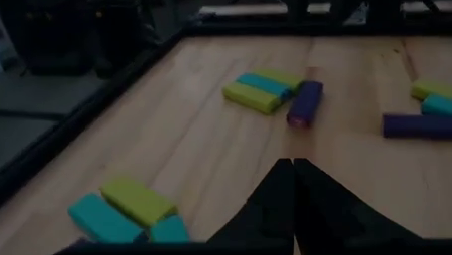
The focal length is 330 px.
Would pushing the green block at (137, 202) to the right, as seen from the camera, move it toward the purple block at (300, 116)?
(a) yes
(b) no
(a) yes
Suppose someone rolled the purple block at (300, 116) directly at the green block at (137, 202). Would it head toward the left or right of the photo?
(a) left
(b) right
(a) left
